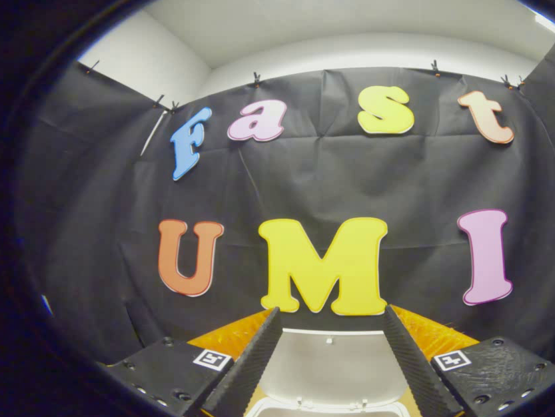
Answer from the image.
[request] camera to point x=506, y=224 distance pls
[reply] The depth is 31.5 centimeters.
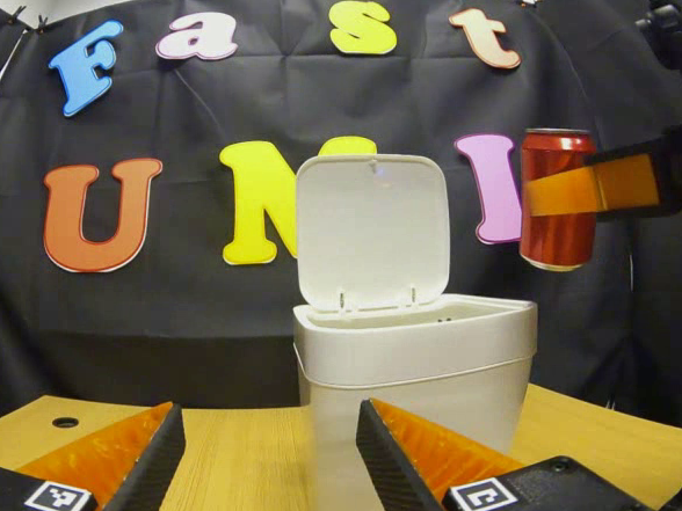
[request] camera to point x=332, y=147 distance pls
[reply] The depth is 77.6 centimeters.
